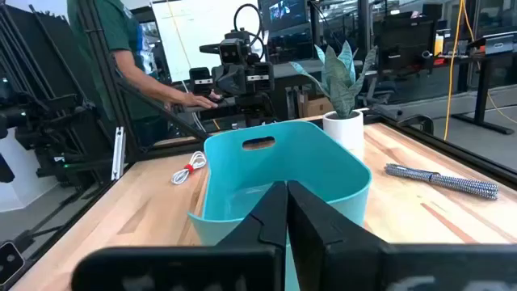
(1) In this picture, the teal plastic bin @ (305, 158) is left of the gripper or right?
Solution: right
(2) Ignoring left-right and up-down, how far ahead of the fingers along the tool axis is the teal plastic bin @ (305, 158)? In centimeters, please.
Solution: 30.6
